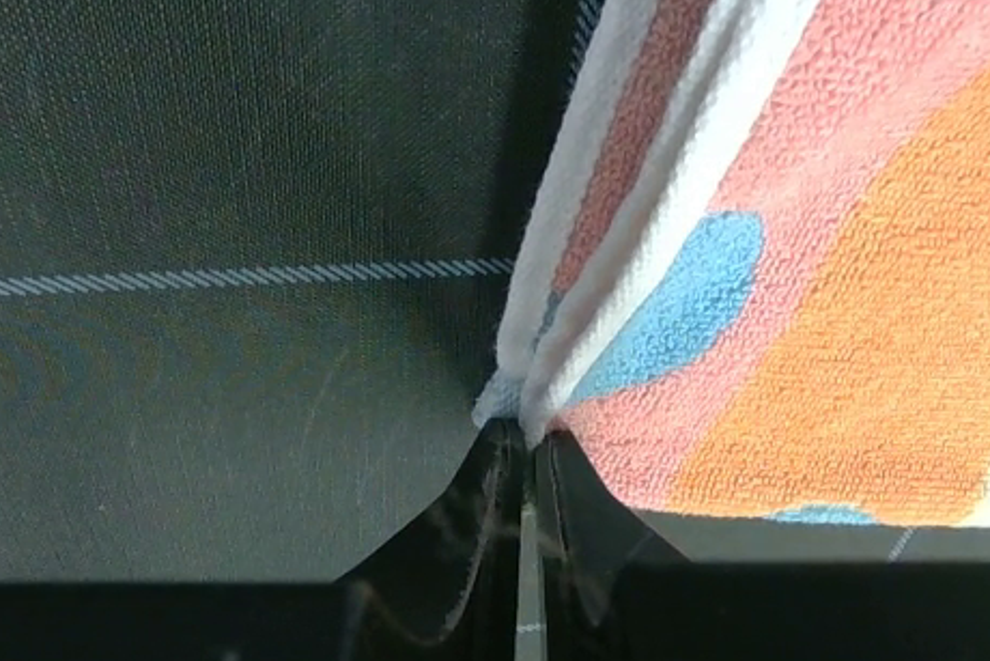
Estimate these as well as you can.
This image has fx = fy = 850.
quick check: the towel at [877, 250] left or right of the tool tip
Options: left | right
right
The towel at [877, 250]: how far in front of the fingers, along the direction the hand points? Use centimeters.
0.8 centimeters
